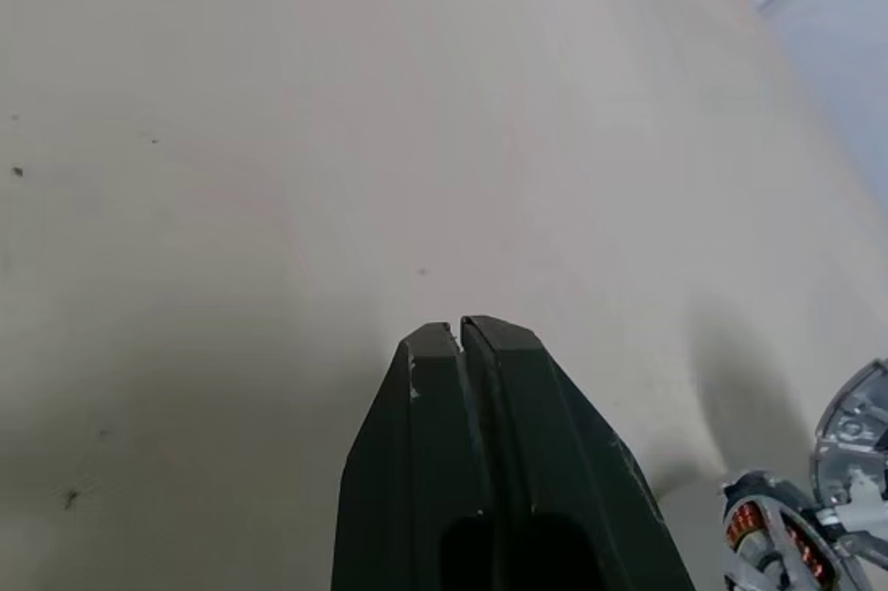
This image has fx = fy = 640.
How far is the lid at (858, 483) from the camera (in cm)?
18.2
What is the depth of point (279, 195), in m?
0.15
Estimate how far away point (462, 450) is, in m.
0.07
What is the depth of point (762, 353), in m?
0.29
